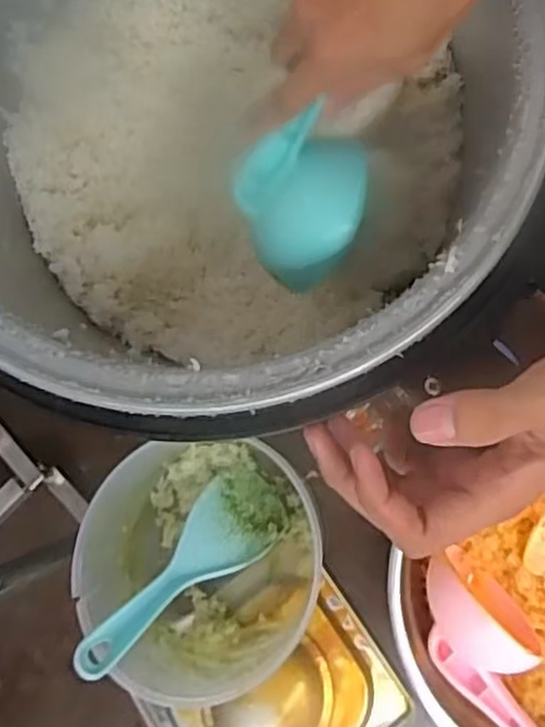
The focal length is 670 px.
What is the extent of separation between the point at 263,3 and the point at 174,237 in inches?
7.70

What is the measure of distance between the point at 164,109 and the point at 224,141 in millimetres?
52

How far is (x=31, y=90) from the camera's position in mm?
446

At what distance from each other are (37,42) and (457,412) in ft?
1.224

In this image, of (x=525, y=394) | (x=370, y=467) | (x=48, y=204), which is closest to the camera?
(x=525, y=394)

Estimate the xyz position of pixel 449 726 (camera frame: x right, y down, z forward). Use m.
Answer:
(0.128, 0.241, 0.540)

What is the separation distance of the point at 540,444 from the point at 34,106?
1.270 feet

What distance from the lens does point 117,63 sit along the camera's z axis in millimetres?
468

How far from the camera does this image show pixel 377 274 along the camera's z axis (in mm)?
432

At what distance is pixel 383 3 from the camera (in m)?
0.280

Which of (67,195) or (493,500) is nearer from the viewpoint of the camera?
(493,500)

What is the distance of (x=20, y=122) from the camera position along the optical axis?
1.481ft

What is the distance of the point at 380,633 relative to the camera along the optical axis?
24.00 inches

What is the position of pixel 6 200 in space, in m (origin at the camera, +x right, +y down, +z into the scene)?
(-0.182, -0.119, 0.462)

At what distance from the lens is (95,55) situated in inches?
18.11

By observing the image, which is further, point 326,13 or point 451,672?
point 451,672

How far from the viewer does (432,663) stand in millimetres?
553

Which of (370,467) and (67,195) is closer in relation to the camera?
(370,467)

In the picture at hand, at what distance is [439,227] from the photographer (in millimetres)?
474

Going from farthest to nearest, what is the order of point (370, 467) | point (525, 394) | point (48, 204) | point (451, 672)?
point (451, 672)
point (48, 204)
point (370, 467)
point (525, 394)

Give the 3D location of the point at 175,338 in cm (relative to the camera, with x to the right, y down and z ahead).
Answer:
(-6.8, -2.6, 49.7)

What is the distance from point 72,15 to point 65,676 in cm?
51.2

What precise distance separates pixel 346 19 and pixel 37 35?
10.00 inches
